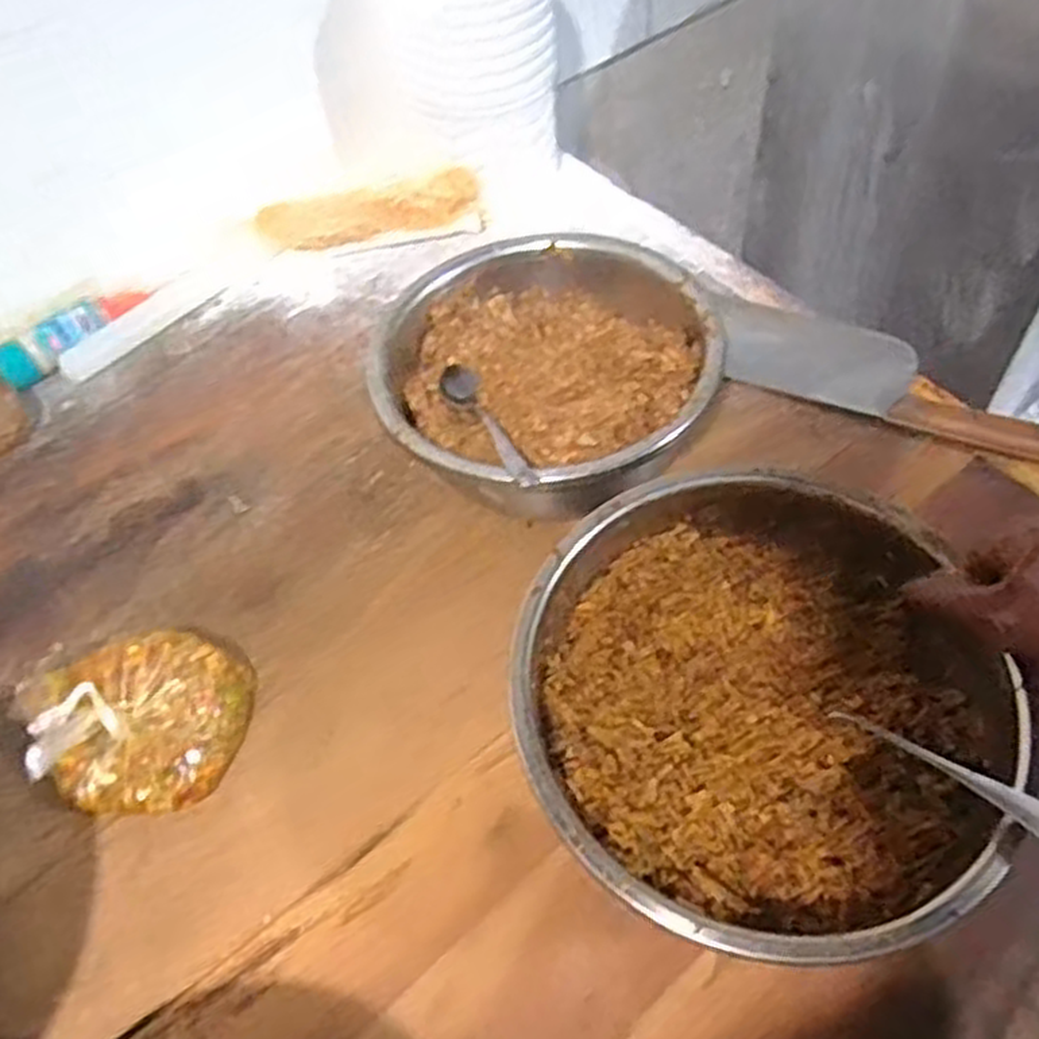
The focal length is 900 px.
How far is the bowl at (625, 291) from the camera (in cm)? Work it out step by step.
Edges: (366, 375), (723, 375)
Actual size ≈ 27.5 cm
Apparent size = 723 − 366 = 357 px
Distance = focal length × actual size ÷ apparent size = 900 × 27.5 ÷ 357 = 69.3 cm
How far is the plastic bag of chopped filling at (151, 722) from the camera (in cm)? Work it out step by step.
Edges: (14, 705), (255, 705)
Actual size ≈ 15.7 cm
Apparent size = 255 − 14 = 241 px
Distance = focal length × actual size ÷ apparent size = 900 × 15.7 ÷ 241 = 58.6 cm
